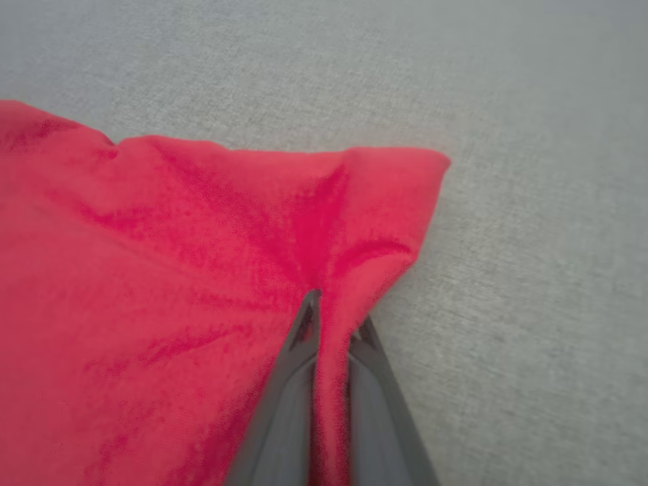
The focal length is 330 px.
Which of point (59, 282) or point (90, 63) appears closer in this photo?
point (59, 282)

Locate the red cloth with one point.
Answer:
[165, 284]

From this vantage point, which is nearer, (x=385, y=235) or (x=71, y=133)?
(x=385, y=235)

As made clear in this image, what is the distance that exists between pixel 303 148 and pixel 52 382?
0.111 m

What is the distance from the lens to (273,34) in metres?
0.173

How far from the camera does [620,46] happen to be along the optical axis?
0.511 feet

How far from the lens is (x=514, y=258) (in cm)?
10.4

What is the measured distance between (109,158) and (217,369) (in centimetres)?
9.8

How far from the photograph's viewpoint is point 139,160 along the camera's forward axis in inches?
5.02

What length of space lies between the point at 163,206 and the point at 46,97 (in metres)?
0.109

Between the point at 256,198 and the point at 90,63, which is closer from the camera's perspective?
the point at 256,198

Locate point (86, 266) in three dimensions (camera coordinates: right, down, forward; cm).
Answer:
(-7.7, 0.8, 10.8)

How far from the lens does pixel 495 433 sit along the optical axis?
8.3 cm

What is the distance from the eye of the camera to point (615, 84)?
142 mm

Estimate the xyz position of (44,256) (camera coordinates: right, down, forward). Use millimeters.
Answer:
(-94, 5, 111)

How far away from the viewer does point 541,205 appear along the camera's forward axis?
0.371 feet

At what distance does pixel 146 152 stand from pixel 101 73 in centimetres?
7.8

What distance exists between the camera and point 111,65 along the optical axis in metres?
0.172
